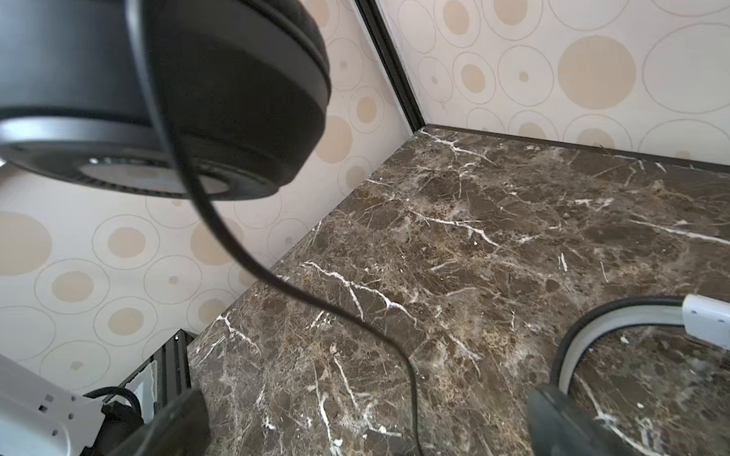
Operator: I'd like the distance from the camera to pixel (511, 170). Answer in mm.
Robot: 557 mm.
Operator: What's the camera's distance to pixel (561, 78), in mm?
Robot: 504 mm.
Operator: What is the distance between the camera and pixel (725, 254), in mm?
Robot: 326 mm.
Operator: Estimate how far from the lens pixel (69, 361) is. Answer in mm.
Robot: 652 mm.
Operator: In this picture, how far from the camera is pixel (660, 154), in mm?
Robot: 455 mm.
